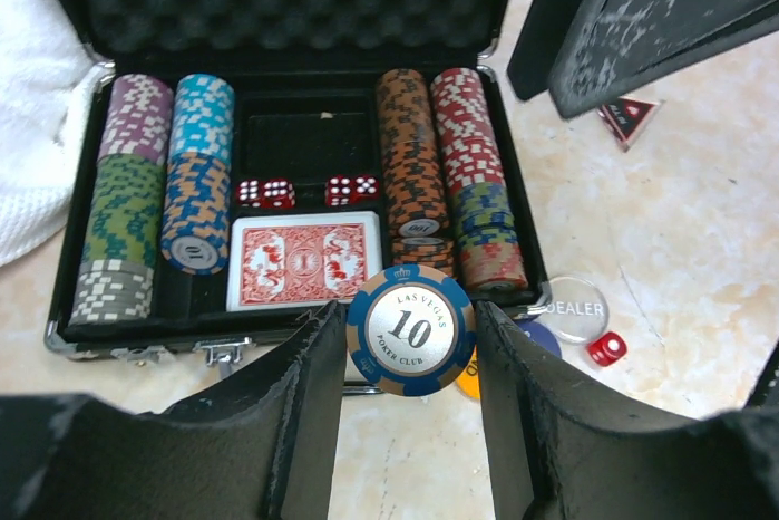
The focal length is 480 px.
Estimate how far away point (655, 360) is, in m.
0.33
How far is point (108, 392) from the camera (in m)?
0.29
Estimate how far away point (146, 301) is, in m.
0.28
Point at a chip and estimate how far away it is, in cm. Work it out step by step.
Pixel: (411, 316)
Edge pixels: (411, 265), (411, 395)
Size in the image = 395 - 265 = 130 px
Actual size: about 3.9 cm
Depth = focal length * actual size / size in the image = 480 * 3.9 / 130 = 14.4 cm
